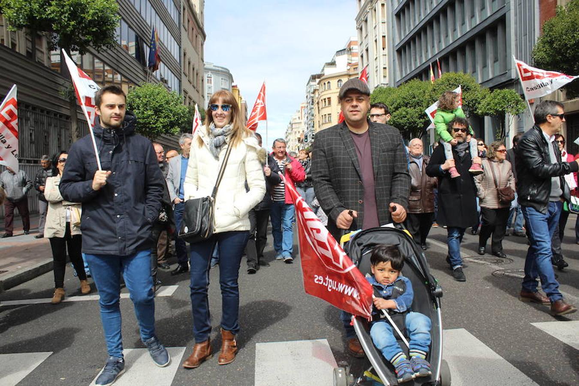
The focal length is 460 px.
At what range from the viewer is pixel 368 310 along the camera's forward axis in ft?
8.75

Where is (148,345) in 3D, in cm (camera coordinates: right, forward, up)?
(-110, 356, -119)

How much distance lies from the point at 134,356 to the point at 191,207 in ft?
4.52

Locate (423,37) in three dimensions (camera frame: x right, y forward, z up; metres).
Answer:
(12.02, 41.12, 14.03)

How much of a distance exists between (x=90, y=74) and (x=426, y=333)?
73.2 ft

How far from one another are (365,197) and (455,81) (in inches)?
1024

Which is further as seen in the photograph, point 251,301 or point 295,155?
point 295,155

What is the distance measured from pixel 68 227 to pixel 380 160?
418 cm

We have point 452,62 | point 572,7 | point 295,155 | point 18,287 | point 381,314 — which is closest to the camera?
point 381,314

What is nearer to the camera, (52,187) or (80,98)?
(80,98)

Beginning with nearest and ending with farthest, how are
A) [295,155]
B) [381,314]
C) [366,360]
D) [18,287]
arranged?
[381,314], [366,360], [18,287], [295,155]

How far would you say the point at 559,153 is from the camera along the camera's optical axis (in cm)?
489

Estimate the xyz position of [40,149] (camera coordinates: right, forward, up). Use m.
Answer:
(-9.44, 17.30, 1.63)

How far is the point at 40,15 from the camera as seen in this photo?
14.0m

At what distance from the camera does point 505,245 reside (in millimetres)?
8641

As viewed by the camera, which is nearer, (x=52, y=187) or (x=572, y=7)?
(x=52, y=187)

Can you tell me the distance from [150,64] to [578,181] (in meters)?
27.5

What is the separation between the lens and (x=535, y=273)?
490cm

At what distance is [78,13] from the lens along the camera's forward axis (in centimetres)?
1452

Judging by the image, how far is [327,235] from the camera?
2.84 m

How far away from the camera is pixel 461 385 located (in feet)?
10.0

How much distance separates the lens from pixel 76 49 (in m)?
16.5

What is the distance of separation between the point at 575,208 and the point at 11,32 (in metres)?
17.6
